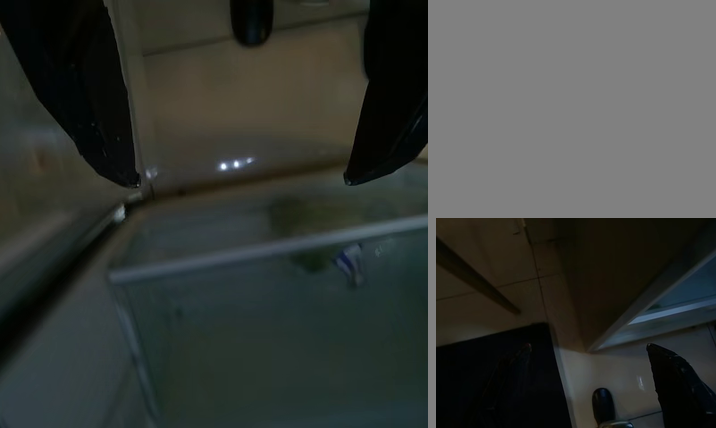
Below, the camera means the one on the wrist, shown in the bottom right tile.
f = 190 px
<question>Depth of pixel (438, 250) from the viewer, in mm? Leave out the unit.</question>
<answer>263</answer>
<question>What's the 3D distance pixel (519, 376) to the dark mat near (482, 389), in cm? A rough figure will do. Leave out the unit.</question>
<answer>2</answer>
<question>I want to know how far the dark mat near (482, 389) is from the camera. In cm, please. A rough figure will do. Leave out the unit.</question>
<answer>7</answer>
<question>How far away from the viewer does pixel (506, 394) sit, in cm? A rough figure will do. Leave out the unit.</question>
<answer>7</answer>
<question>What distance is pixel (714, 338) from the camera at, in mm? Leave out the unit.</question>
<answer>648</answer>
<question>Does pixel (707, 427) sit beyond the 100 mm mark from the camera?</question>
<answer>Nope.</answer>
